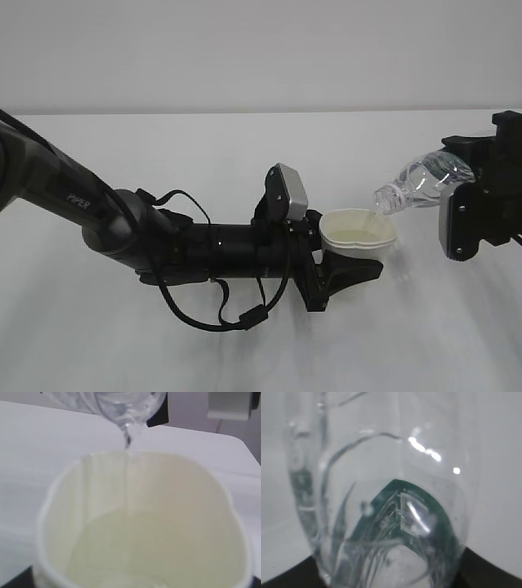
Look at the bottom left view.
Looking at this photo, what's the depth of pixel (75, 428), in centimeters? roughly 45.0 centimeters
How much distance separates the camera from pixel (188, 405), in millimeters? roughly 1230 millimeters
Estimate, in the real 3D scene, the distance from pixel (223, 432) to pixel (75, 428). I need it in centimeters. roughly 105.9 centimeters
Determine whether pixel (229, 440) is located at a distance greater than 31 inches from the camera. nope
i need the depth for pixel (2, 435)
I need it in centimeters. roughly 38.6 centimeters
